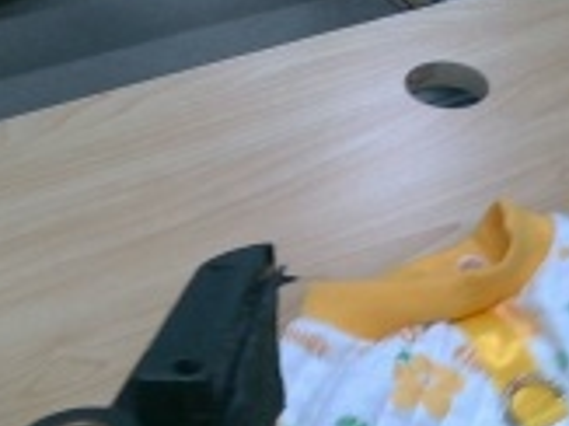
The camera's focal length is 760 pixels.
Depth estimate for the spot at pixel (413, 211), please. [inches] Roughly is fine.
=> 14 inches
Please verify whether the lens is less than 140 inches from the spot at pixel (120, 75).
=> yes
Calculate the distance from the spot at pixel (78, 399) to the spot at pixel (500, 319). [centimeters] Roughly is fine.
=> 17 centimeters
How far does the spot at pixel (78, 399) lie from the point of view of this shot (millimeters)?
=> 298 millimeters
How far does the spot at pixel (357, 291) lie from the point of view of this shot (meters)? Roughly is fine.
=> 0.30 meters
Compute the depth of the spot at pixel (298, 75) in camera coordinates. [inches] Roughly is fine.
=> 18 inches
